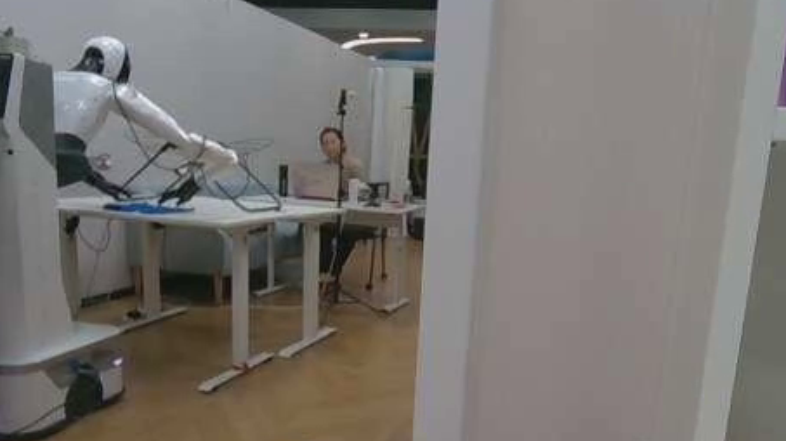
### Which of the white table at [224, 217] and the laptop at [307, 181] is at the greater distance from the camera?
the laptop

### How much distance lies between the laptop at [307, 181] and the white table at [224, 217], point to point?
about 1.494 metres

